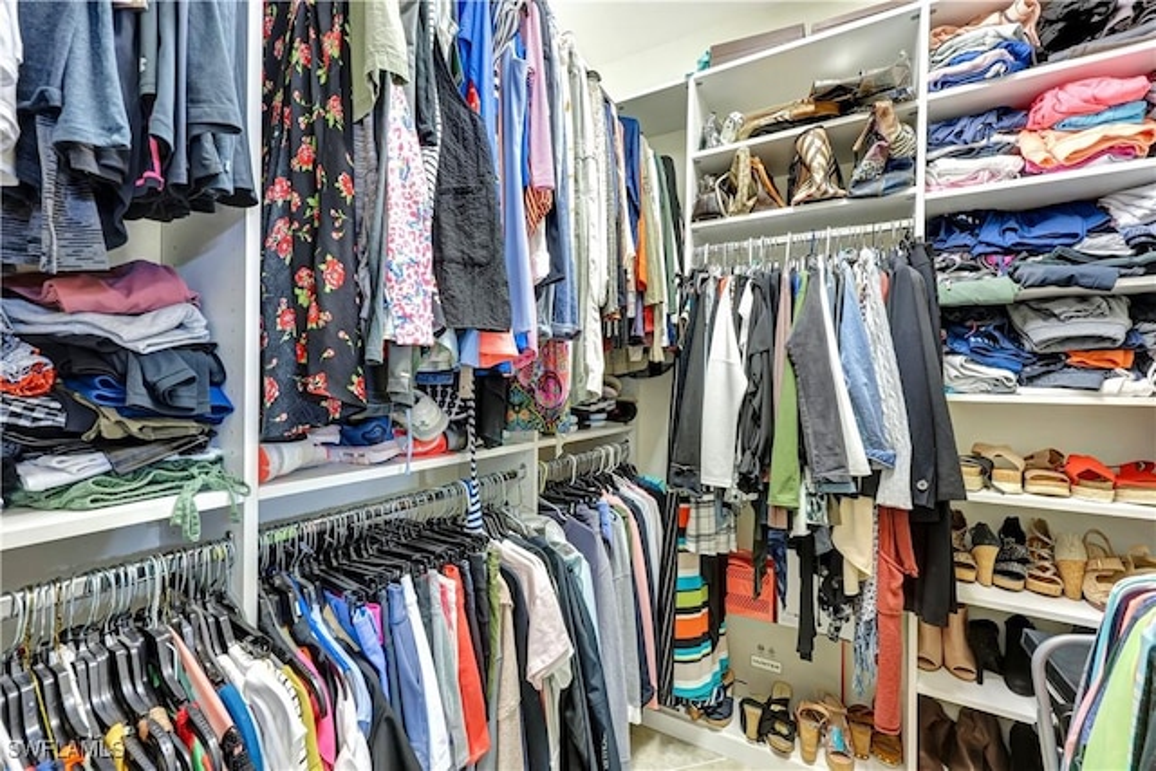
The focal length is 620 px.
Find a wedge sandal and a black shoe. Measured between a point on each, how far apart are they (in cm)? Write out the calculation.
Wedge sandal: pixel (1012, 557), depth: about 155.0 cm
Black shoe: pixel (1017, 656), depth: about 157.8 cm
Gap in the image plane: about 26.2 cm
Depth gap = 157.8 - 155.0 = 2.8 cm
Total distance = sqrt(gap in the image plane^2 + depth gap^2) = sqrt(26.2^2 + 2.8^2) = 26.3 cm
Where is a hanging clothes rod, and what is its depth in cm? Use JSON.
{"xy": [387, 510], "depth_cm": 128.7}
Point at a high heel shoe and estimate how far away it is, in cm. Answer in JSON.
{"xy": [958, 647], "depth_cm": 156.2}
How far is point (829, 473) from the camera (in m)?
1.414
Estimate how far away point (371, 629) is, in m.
1.028
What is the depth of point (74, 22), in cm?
75.3
